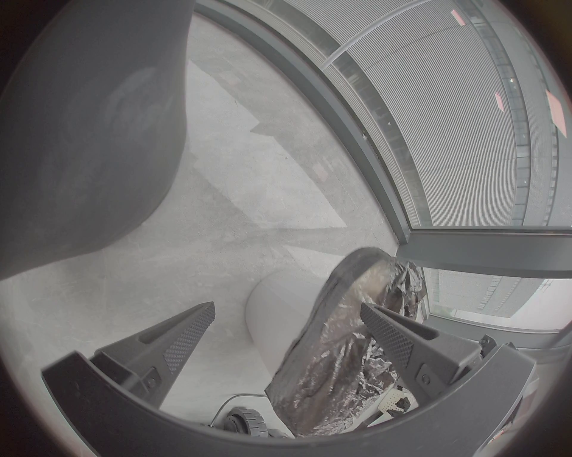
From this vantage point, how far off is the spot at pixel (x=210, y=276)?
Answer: The depth is 259 millimeters.
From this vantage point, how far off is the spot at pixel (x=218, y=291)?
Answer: The depth is 265 millimeters.
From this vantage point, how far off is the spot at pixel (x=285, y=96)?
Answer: The depth is 328 millimeters.
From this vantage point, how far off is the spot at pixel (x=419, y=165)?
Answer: The depth is 385 millimeters.
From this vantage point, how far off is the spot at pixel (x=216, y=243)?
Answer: The depth is 265 millimeters.
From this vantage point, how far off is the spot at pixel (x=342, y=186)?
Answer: The depth is 433 millimeters.
